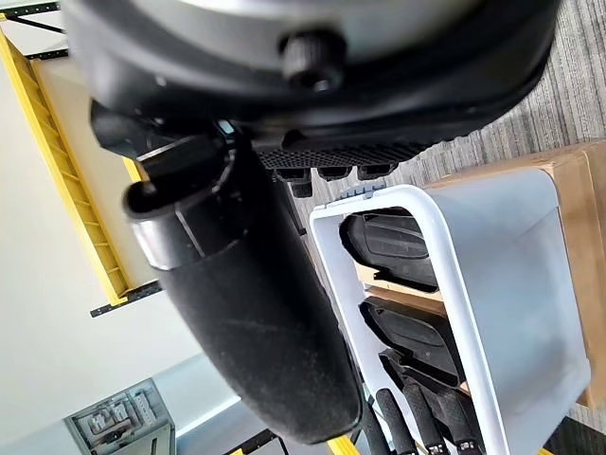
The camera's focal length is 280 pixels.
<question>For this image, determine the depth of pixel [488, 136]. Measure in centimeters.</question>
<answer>69.4</answer>
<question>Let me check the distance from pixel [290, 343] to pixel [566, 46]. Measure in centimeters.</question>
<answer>75.7</answer>
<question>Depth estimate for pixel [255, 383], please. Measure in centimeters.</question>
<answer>6.4</answer>
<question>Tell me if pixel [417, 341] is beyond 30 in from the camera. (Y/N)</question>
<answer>N</answer>
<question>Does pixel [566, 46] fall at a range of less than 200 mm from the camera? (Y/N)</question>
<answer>N</answer>
